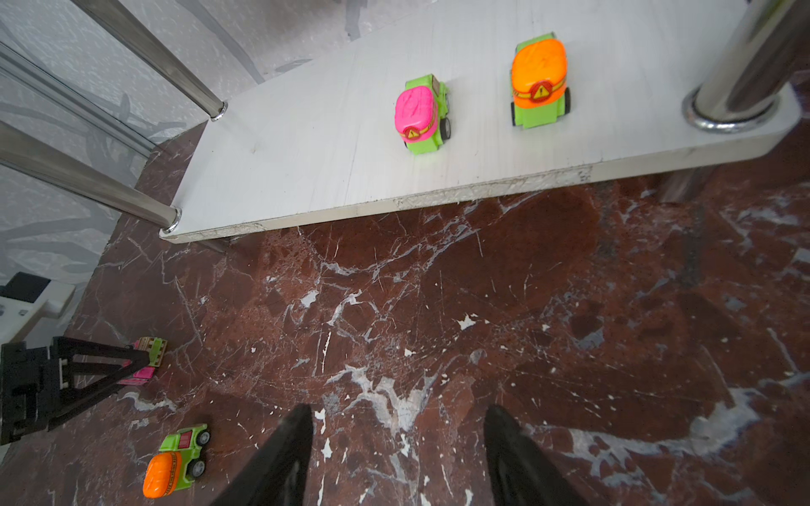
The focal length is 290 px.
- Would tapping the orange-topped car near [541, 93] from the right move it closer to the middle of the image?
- yes
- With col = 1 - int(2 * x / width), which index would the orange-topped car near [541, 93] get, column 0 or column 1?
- column 0
